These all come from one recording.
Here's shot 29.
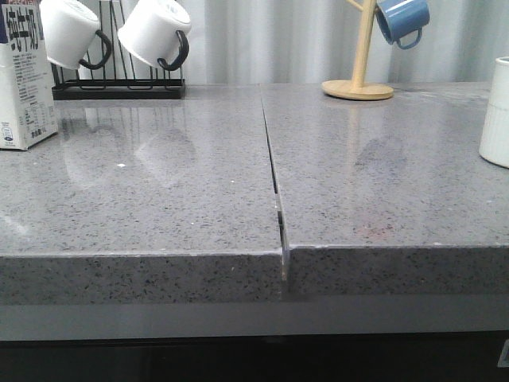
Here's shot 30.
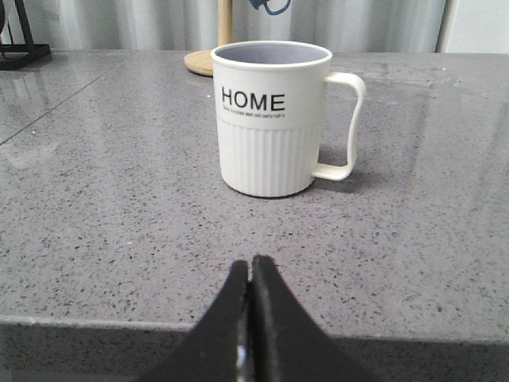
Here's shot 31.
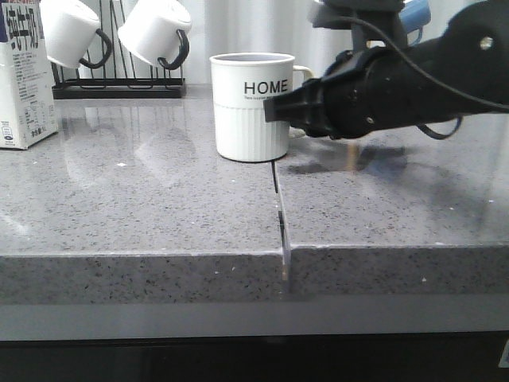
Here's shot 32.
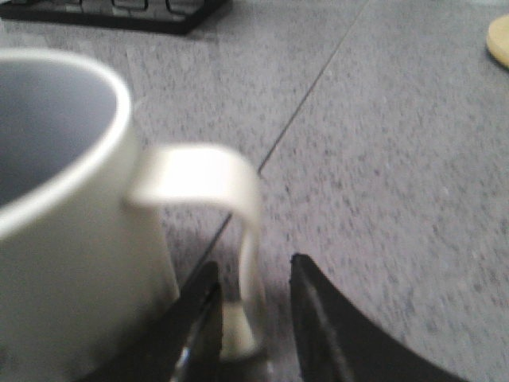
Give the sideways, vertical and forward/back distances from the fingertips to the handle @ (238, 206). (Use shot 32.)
5 mm to the left, 44 mm up and 38 mm back, gripper frame.
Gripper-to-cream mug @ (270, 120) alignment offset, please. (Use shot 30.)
10 mm to the right and 22 mm up, roughly.
